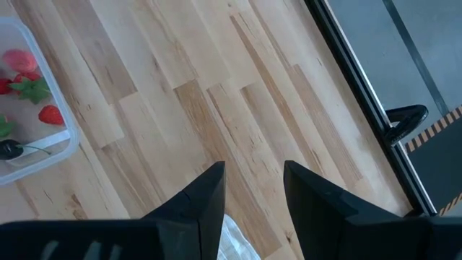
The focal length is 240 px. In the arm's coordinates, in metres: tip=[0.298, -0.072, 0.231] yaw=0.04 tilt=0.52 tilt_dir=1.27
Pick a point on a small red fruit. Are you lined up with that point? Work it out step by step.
Small red fruit: at (50, 116)
Where the gripper would land: (210, 164)
Gap right in the image ≈ -0.205 m
Gap up in the image ≈ 0.059 m
Image right, in the arm's axes = (cos(yaw), sin(yaw)) = (cos(0.04), sin(0.04)) = (0.999, 0.040)
Image up, in the arm's axes = (-sin(yaw), cos(yaw)) = (-0.040, 0.999)
Move = gap right * image right + gap up * image up = -0.205 * (0.999, 0.040) + 0.059 * (-0.040, 0.999) = (-0.207, 0.051) m
Target = tip + move = (0.298, -0.072) + (-0.207, 0.051) = (0.091, -0.021) m
Distance to move = sqrt((-0.207)^2 + 0.051^2) = 0.213 m
Lined up (within 0.02 m)? 0.213 >= 0.02, so no
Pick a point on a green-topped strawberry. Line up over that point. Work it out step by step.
Green-topped strawberry: at (5, 123)
Where the gripper would land: (210, 164)
Gap right in the image ≈ -0.256 m
Gap up in the image ≈ 0.049 m
Image right, in the arm's axes = (cos(yaw), sin(yaw)) = (cos(0.04), sin(0.04)) = (0.999, 0.040)
Image up, in the arm's axes = (-sin(yaw), cos(yaw)) = (-0.040, 0.999)
Move = gap right * image right + gap up * image up = -0.256 * (0.999, 0.040) + 0.049 * (-0.040, 0.999) = (-0.258, 0.039) m
Target = tip + move = (0.298, -0.072) + (-0.258, 0.039) = (0.040, -0.033) m
Distance to move = sqrt((-0.258)^2 + 0.039^2) = 0.261 m
Already lined up (within 0.02 m)? 0.261 >= 0.02, so no
